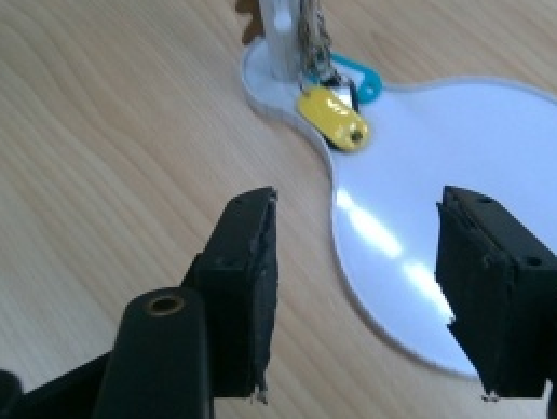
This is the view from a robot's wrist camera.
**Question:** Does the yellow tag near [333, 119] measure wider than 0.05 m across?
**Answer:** No.

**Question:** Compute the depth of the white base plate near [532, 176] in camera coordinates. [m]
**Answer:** About 0.261 m.

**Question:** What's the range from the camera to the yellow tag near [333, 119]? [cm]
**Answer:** About 26.6 cm.

